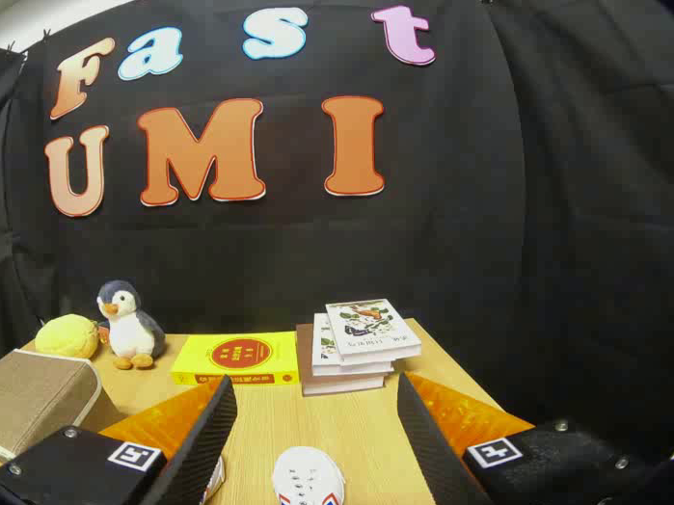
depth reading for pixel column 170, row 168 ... 76.2cm
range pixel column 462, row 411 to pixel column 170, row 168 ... 90.0cm
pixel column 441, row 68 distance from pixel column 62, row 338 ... 130.1cm
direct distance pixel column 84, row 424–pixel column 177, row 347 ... 42.6cm
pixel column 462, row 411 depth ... 10.3cm
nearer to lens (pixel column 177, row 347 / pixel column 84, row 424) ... Pixel column 84, row 424
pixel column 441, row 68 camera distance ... 76.7cm
